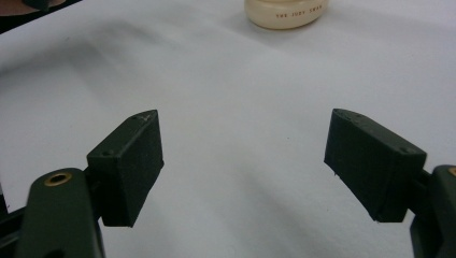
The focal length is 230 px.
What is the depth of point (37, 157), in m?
0.21
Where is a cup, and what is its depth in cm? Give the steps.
Pixel: (285, 14)
Edge pixels: (246, 15), (321, 15)
Apparent span = 321 - 246 = 75 px
True span ≈ 8.7 cm
Distance from the camera = focal length × true span / apparent span = 230 × 8.7 / 75 = 26.7 cm
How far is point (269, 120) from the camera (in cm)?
19.4
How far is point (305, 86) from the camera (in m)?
0.21
